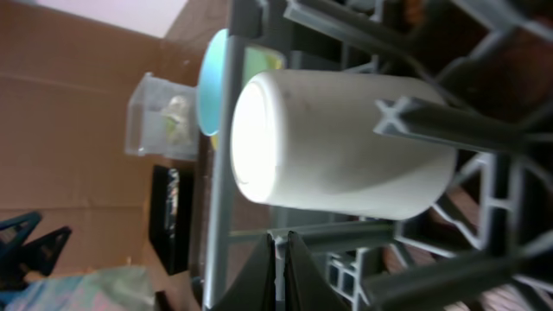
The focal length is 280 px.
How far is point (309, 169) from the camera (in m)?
0.103
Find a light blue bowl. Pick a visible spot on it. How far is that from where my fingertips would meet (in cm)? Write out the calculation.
Where the fingertips would meet: at (273, 257), depth ≈ 9.5 cm
Light blue bowl: at (210, 83), depth ≈ 36.2 cm
Forward = object depth − fingertip depth = 36.2 − 9.5 = 26.7 cm
Right of the fingertips ≈ -8.2 cm
Down from the fingertips ≈ -12.6 cm
Total distance = √(forward² + right² + down²) = √(26.7² + (-8.2)² + (-12.6)²) = 30.6 cm
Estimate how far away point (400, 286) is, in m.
0.081
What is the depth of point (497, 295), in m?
0.124
